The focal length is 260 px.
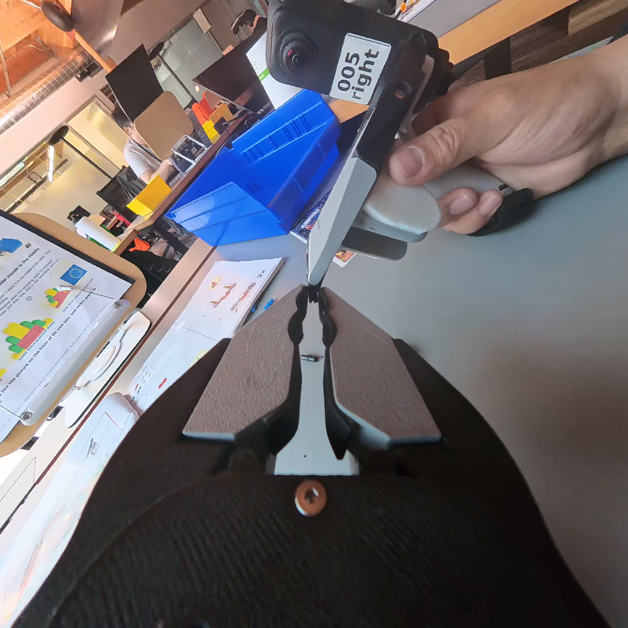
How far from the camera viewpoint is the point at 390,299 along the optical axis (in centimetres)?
21.3

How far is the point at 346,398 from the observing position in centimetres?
7.3

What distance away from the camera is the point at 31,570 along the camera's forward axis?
27.2cm

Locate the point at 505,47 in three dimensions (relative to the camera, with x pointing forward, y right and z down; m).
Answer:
(0.378, 0.274, -0.381)

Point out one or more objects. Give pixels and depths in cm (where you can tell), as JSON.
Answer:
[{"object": "instruction sheet", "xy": [234, 295], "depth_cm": 37.0}, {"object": "small black pin", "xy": [312, 295]}, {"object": "blue bin", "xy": [265, 176], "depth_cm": 58.1}]

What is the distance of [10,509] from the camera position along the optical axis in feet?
1.362

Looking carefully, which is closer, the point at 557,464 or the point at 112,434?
the point at 557,464

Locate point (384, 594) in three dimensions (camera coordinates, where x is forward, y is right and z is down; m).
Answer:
(0.039, 0.011, 0.042)

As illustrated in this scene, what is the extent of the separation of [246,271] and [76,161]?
6.956 m

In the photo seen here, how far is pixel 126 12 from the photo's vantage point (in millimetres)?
4689

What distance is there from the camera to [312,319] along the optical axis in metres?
0.254

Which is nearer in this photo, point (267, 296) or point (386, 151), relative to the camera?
point (386, 151)

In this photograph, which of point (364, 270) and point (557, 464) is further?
point (364, 270)

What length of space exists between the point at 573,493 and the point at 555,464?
10mm

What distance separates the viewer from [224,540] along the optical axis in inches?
1.76

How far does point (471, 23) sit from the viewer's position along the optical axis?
264 millimetres

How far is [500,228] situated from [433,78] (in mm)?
108
